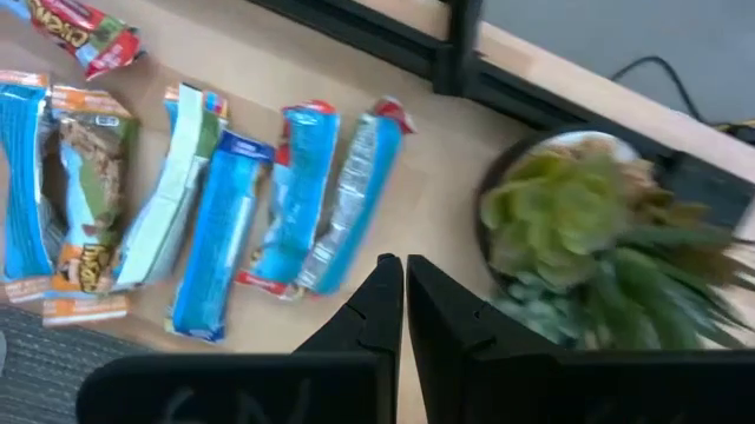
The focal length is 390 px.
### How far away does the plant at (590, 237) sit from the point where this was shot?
17.8 cm

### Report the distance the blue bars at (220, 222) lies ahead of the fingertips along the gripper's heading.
11.3 cm

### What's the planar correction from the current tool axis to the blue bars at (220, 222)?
10.2 cm left; 3.1 cm down

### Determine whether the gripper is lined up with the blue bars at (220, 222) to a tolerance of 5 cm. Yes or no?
no

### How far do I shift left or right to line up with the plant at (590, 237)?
9.0 cm right

